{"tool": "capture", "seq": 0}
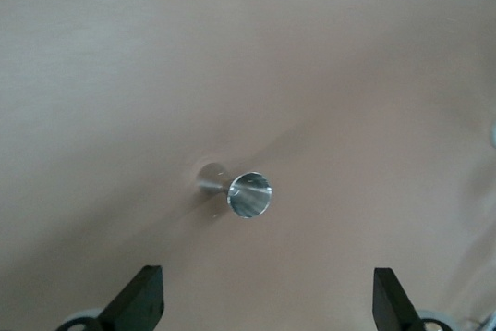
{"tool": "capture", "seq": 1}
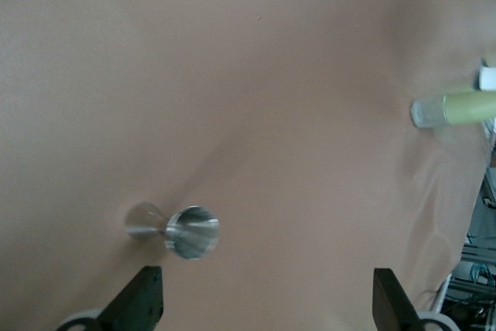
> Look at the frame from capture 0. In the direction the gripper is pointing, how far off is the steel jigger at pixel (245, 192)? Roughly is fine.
208 mm
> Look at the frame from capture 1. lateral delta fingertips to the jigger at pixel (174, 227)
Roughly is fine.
left by 98 mm
